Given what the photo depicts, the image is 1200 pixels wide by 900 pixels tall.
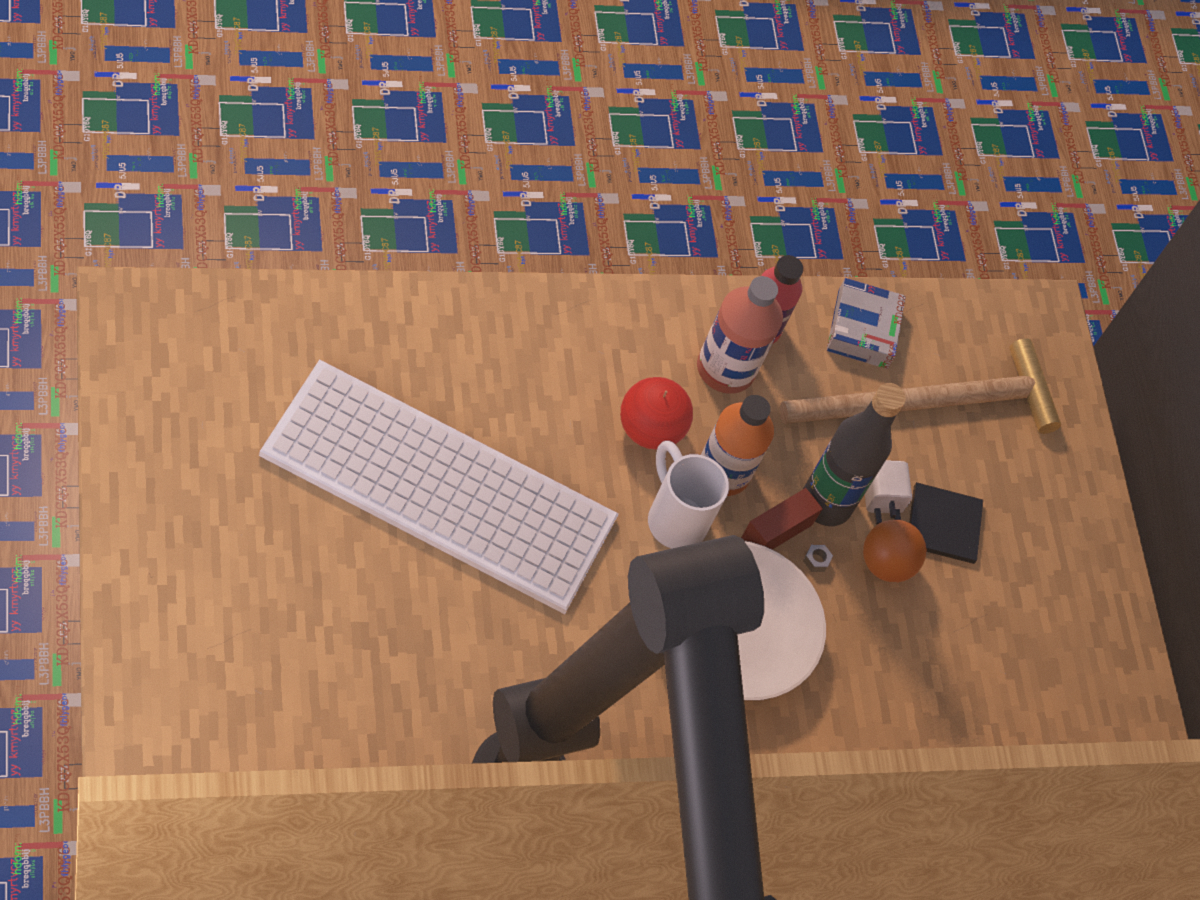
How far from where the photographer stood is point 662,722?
7.981ft

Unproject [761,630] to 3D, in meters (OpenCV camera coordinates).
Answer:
(0.169, 0.189, 2.502)

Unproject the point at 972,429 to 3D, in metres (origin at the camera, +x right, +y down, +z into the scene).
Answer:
(0.418, -0.023, 2.682)

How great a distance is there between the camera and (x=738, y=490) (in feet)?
8.439

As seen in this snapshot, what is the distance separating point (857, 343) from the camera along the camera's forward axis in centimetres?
267.3

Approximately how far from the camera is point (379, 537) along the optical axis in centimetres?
247.0

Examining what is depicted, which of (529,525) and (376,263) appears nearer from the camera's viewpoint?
(529,525)

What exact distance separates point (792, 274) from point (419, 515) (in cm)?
48.3

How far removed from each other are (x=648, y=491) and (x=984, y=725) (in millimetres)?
431

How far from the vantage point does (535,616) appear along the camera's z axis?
2.462 metres

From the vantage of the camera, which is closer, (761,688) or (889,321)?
(761,688)

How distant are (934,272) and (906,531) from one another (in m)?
1.152

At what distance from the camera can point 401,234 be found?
135.67 inches

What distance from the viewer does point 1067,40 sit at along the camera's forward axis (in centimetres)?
388.6

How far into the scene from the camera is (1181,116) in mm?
3855

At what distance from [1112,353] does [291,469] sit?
1.059 m

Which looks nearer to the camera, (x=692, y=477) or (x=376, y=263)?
(x=692, y=477)
